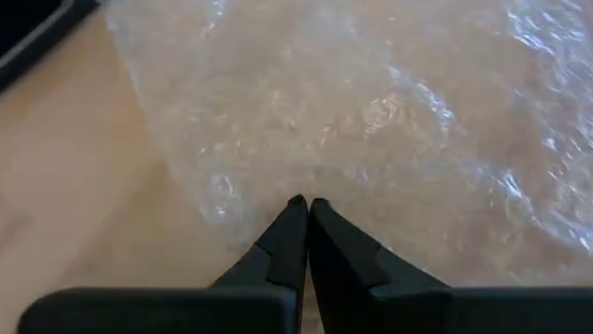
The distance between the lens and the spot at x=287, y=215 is 3.7 inches.
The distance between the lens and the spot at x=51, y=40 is 4.5 inches.
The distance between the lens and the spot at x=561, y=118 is 5.1 inches.
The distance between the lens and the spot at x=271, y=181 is 4.5 inches.
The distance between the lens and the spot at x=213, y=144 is 4.6 inches.
